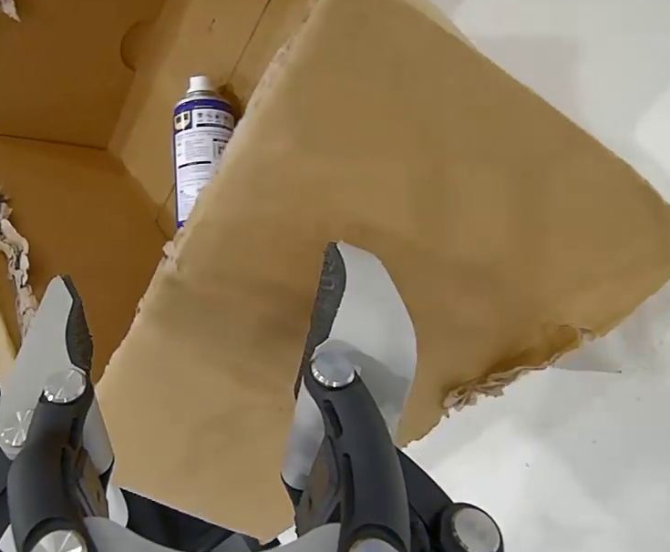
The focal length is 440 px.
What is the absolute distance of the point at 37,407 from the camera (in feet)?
0.246

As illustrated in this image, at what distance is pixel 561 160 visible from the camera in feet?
0.432

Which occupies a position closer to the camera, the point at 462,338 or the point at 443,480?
the point at 462,338

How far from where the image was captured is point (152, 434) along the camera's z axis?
0.496 ft

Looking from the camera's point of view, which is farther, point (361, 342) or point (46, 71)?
point (46, 71)

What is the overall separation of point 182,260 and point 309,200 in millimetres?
41

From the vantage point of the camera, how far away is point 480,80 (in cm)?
11.5

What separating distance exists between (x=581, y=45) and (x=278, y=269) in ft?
0.573

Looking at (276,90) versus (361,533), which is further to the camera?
(276,90)

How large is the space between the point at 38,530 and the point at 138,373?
0.086 metres

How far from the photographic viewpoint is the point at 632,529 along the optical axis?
211 millimetres

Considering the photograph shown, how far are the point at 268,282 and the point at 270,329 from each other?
0.70 inches

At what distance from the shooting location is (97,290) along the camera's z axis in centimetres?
26.7

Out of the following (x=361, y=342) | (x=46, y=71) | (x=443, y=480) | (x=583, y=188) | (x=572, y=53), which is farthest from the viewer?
(x=46, y=71)

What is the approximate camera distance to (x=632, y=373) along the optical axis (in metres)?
0.207

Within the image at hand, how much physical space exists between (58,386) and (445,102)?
4.38 inches

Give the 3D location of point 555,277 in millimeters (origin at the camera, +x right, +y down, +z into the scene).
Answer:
(70, 1, 156)

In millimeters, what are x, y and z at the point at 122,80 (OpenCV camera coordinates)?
(-196, -180, 367)

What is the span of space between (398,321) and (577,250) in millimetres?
81

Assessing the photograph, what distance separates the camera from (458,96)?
11.5cm

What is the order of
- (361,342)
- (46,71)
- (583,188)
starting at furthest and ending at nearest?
(46,71) → (583,188) → (361,342)

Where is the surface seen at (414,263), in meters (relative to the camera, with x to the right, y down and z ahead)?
(0.023, -0.003, 0.141)

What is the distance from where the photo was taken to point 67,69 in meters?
0.327
